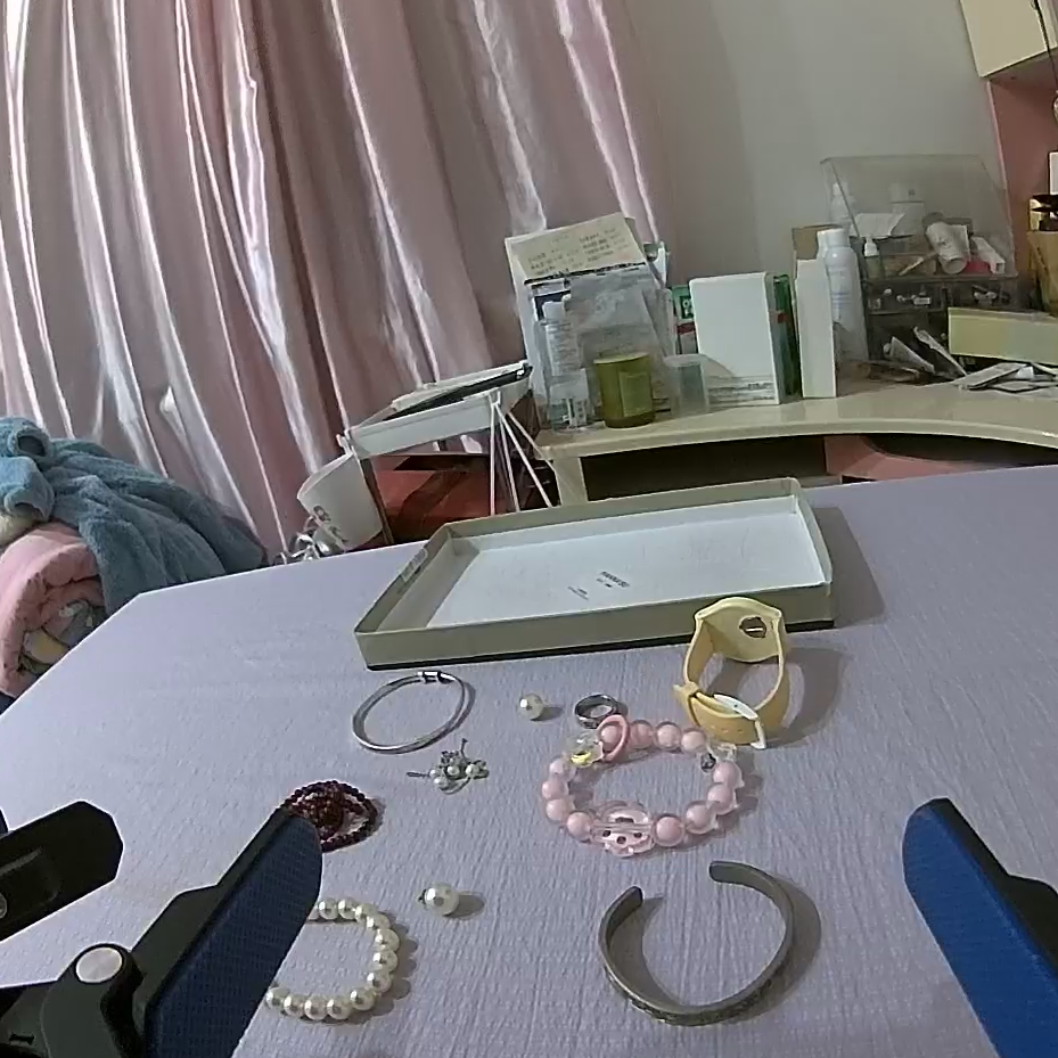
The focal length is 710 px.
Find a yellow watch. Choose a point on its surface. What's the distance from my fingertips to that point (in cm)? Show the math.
Where the fingertips would meet: at (619, 805), depth ≈ 12.9 cm
Yellow watch: at (738, 628), depth ≈ 35.8 cm
Ahead = object depth − fingertip depth = 35.8 − 12.9 = 22.9 cm
Right of the fingertips ≈ 6.3 cm
Down from the fingertips ≈ -2.8 cm
Total distance = √(ahead² + right² + down²) = √(22.9² + 6.3² + (-2.8)²) = 23.9 cm
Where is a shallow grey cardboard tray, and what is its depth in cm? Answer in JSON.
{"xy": [801, 603], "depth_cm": 38.0}
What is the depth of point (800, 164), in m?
1.05
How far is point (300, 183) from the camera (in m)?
1.00
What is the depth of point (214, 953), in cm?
7.1
